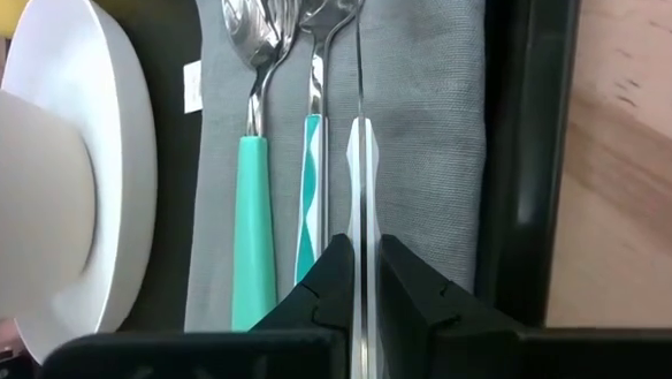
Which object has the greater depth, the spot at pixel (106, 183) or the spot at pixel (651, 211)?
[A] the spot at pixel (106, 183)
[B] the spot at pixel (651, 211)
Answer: [A] the spot at pixel (106, 183)
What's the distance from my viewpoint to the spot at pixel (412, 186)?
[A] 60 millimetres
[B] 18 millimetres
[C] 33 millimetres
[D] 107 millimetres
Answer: [D] 107 millimetres
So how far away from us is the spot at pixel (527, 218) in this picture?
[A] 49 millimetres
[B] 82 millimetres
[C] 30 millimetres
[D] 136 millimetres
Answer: [B] 82 millimetres
